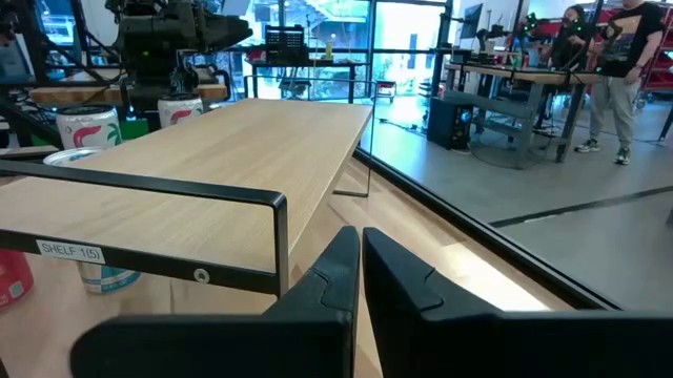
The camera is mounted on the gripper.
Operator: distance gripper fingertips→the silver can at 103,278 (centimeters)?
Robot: 31.6 centimeters
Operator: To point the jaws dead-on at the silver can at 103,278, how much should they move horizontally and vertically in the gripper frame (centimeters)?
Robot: Left: 22.7 centimeters, down: 13.9 centimeters
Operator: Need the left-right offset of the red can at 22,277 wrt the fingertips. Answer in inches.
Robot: Left: 12.0 inches
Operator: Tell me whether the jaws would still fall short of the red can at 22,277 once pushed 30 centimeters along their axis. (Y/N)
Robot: N
